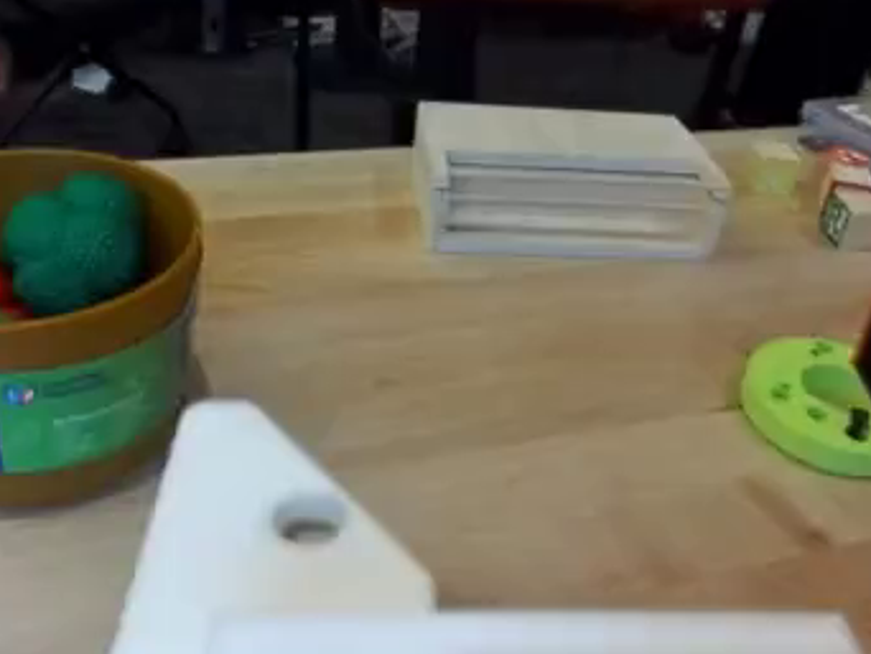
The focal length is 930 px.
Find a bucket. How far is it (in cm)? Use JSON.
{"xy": [24, 408], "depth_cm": 33.1}
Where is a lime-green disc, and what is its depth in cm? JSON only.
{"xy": [806, 400], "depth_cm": 45.0}
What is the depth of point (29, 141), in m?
2.544
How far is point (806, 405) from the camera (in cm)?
44.7
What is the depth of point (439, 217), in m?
0.553
